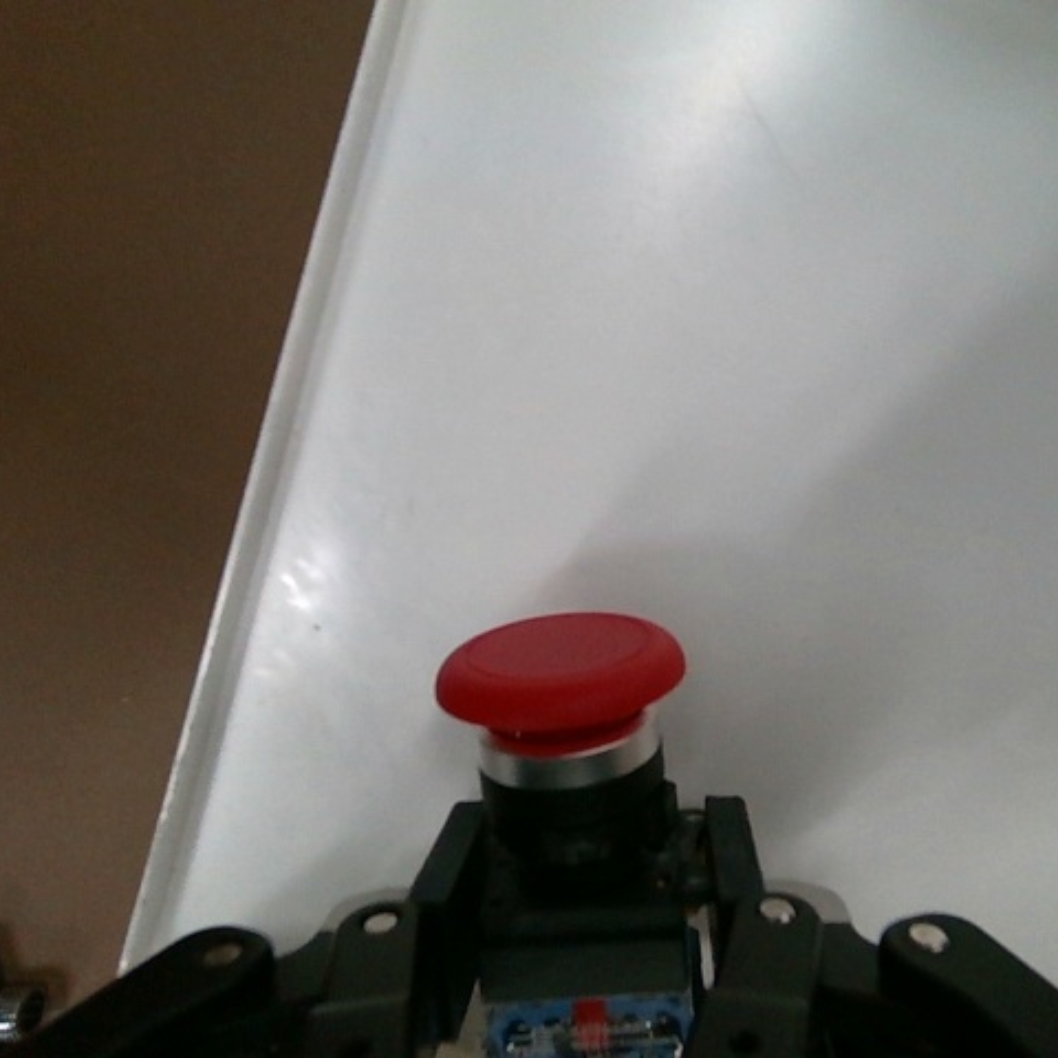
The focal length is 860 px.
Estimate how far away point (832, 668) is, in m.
0.169
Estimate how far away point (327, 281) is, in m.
0.155
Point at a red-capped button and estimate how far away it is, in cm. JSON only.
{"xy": [563, 682], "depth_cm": 12.6}
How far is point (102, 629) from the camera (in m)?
0.310
